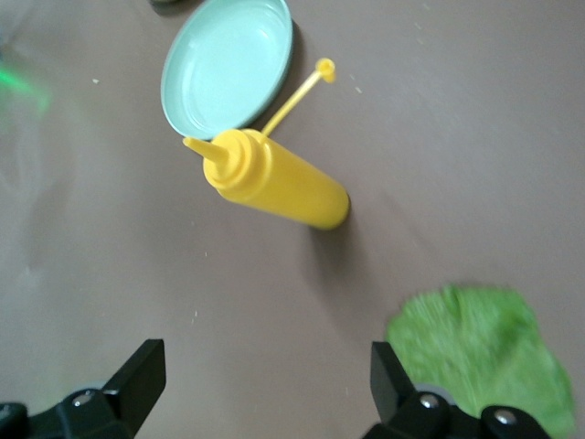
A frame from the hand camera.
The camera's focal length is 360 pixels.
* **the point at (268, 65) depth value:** 0.407 meters
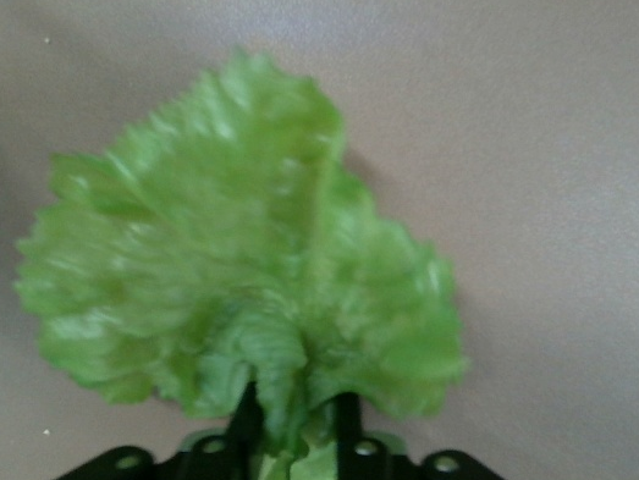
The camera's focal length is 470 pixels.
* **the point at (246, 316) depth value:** 0.136 meters
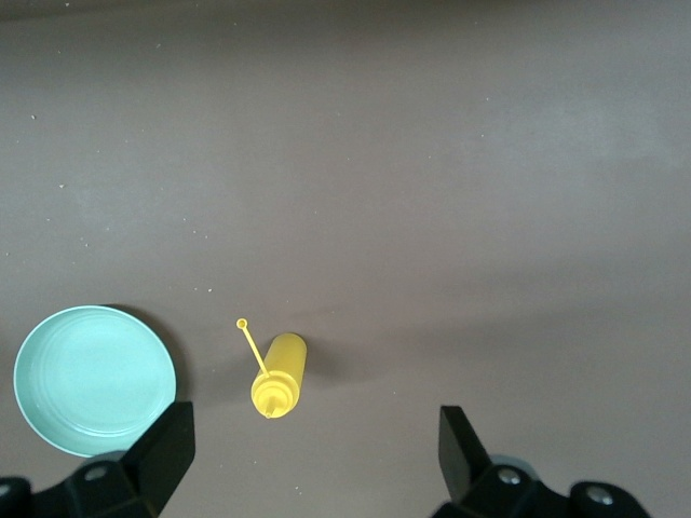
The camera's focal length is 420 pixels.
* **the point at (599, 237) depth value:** 0.547 meters
